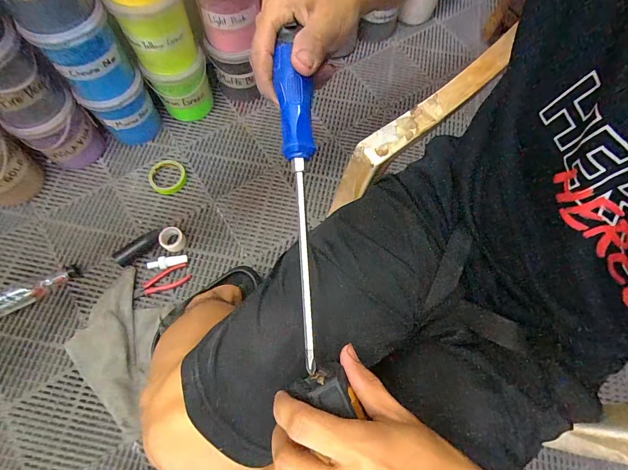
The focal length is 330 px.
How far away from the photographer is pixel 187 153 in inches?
37.05

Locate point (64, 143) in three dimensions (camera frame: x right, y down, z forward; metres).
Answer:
(-0.624, -0.230, 0.825)

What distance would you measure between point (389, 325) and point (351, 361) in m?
0.12

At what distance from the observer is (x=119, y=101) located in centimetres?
81.2

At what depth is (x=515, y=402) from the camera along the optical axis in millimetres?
312

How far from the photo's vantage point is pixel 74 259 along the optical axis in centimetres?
81.2

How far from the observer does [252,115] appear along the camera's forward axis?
98.3 centimetres

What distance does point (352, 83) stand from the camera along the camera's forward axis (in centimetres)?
102.1

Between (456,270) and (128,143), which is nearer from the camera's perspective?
(456,270)

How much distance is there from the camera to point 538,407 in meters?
0.31

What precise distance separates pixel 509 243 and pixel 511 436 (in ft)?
0.60

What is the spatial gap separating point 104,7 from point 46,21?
10.7 cm

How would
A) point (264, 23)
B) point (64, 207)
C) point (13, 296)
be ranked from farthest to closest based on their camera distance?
point (64, 207) > point (13, 296) > point (264, 23)

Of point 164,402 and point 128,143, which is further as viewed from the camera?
point 128,143

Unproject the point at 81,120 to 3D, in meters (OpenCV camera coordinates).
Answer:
(-0.577, -0.284, 0.818)

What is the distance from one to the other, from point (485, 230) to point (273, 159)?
680mm

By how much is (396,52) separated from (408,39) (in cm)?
6.7

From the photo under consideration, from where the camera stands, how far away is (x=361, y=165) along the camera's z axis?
1.439 ft

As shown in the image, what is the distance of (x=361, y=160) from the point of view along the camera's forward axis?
0.43 meters

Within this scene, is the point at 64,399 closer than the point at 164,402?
No

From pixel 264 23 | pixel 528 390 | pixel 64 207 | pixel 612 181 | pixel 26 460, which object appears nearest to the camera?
pixel 612 181

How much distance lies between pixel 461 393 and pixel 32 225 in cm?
101.9

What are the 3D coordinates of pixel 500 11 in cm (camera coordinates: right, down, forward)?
(63.2, -75.9, 111.8)
